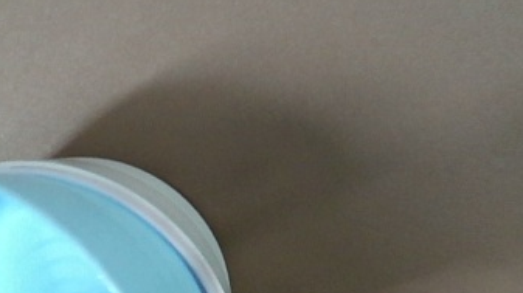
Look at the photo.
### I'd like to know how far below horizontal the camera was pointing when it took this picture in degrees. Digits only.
75

